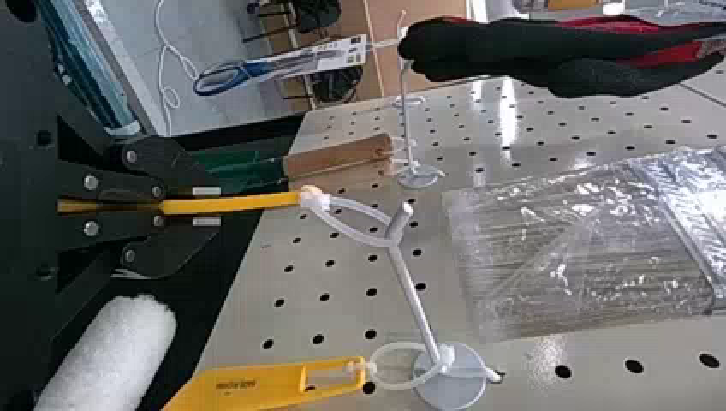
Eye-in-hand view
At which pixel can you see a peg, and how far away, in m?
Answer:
(410,285), 0.132 m
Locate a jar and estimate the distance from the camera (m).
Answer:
not in this picture
